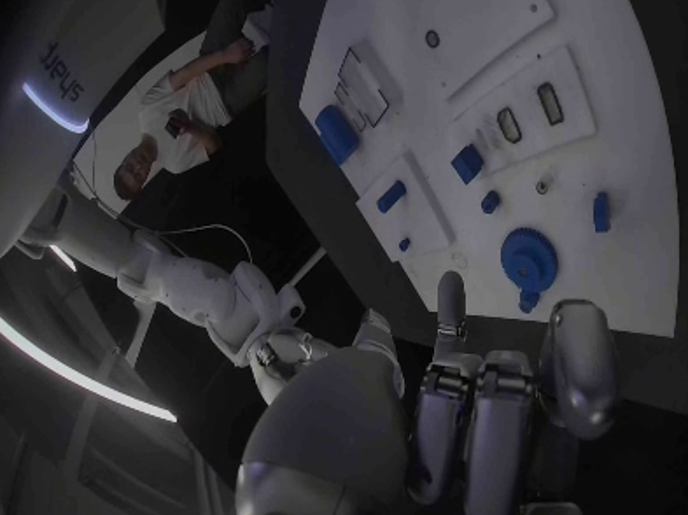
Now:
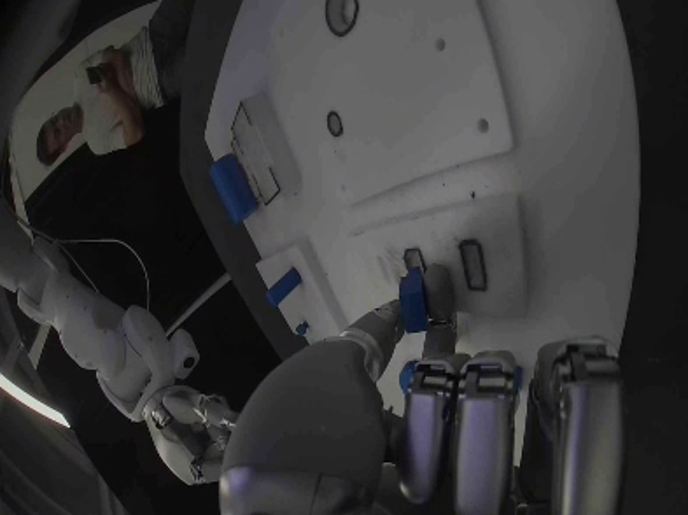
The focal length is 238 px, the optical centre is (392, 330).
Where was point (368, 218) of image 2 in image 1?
[465, 104]
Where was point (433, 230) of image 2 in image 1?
[517, 87]
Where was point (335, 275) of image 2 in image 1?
[437, 174]
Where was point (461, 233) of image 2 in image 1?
[537, 82]
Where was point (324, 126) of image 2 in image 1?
[424, 43]
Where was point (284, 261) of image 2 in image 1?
[389, 178]
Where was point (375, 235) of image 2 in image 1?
[473, 111]
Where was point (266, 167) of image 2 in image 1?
[375, 90]
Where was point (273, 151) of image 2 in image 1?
[380, 77]
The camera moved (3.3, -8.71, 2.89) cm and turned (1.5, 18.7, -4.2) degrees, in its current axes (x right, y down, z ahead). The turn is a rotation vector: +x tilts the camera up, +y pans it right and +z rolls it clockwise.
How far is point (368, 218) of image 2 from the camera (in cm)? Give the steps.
Same point in image 1: (465, 104)
Lens distortion: too large to triangulate
Depth: about 15.1 cm
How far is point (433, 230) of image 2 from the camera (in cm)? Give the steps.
Same point in image 1: (517, 87)
Lens distortion: too large to triangulate
Depth: about 11.9 cm
